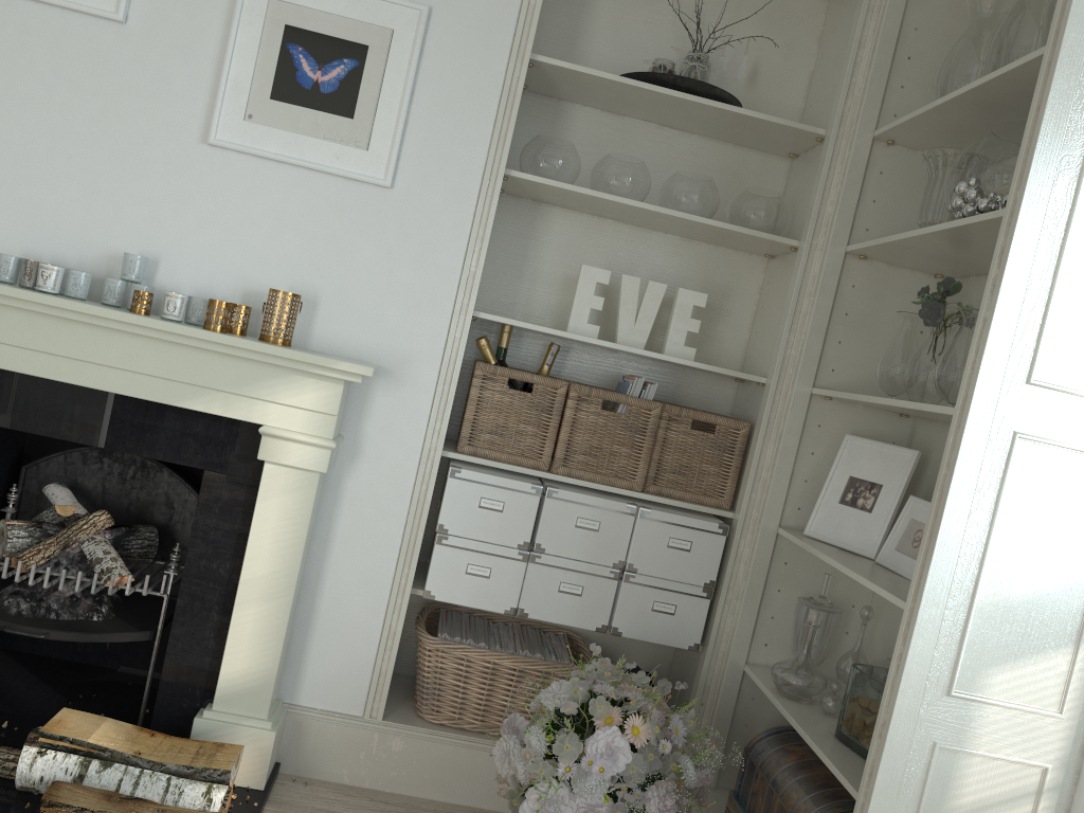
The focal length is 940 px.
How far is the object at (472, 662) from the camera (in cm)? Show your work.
Edge pixels: (468, 612), (470, 730)
Physical size ≈ 36.0 cm
Size in the image = √((470 − 468)² + (730 − 612)²) = 118 px
Depth = focal length × physical size / size in the image = 940 × 36.0 / 118 = 286.8 cm
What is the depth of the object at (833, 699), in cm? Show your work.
Edge pixels: (835, 679), (830, 715)
Physical size ≈ 9.3 cm
Size in the image = √((835 − 830)² + (715 − 679)²) = 36 px
Depth = focal length × physical size / size in the image = 940 × 9.3 / 36 = 242.8 cm
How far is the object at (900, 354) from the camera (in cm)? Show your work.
Edge pixels: (911, 312), (892, 397)
Physical size ≈ 23.8 cm
Size in the image = √((911 − 892)² + (397 − 312)²) = 87 px
Depth = focal length × physical size / size in the image = 940 × 23.8 / 87 = 257.1 cm
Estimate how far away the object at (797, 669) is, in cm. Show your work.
Edge pixels: (807, 620), (807, 703)
Physical size ≈ 22.0 cm
Size in the image = 703 − 620 = 83 px
Depth = focal length × physical size / size in the image = 940 × 22.0 / 83 = 249.2 cm
